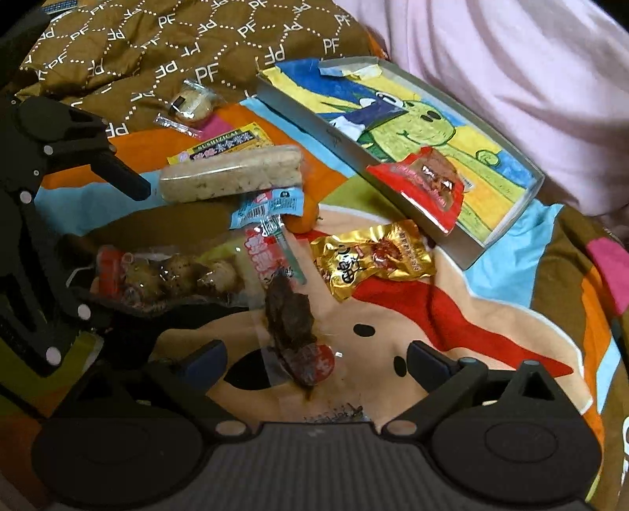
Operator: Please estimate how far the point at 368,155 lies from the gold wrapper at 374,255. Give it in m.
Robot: Roughly 0.096 m in a straight line.
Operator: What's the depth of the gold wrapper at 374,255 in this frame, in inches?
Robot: Around 9.7 in.
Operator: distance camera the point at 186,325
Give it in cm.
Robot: 16.5 cm, roughly.
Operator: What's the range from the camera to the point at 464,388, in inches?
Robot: Roughly 2.8 in.
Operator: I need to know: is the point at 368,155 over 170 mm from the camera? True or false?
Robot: true
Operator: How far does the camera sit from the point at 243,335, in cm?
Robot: Roughly 16.8 cm from the viewpoint.
